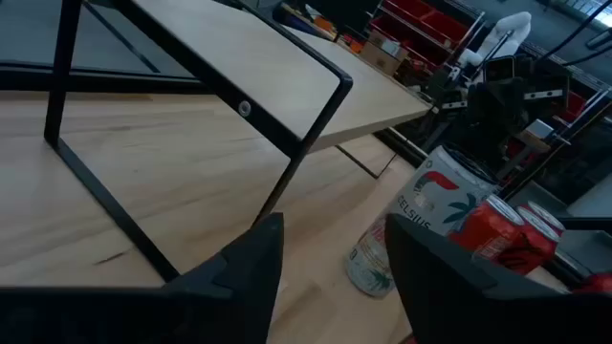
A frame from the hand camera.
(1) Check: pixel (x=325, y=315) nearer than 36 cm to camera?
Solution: yes
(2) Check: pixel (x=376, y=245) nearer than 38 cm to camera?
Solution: yes
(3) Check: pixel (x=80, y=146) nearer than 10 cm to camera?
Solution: no
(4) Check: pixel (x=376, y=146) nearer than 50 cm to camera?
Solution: no
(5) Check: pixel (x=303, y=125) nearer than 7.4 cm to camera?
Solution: no
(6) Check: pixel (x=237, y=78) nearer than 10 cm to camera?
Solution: no
